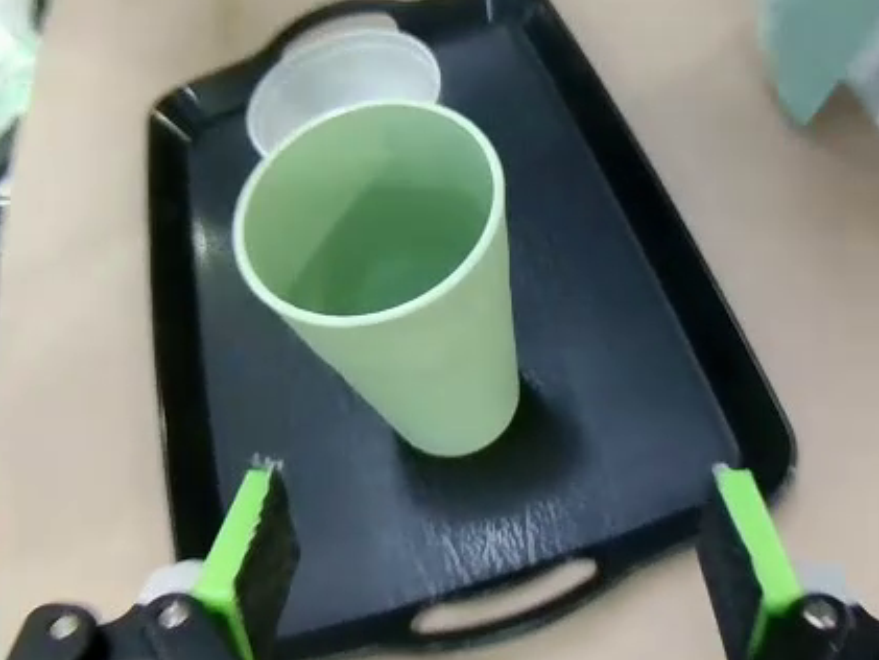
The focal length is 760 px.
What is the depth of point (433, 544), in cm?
33.6
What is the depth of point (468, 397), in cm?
28.9
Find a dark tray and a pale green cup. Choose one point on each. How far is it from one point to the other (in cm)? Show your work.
Dark tray: pixel (648, 391), depth ≈ 36.0 cm
Pale green cup: pixel (368, 228), depth ≈ 29.7 cm
Offset across the image ≈ 14.6 cm
Depth offset = 36.0 − 29.7 = 6.3 cm
Total distance = √(offset across the image² + depth offset²) = √(14.6² + 6.3²) = 15.9 cm
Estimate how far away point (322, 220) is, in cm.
28.0
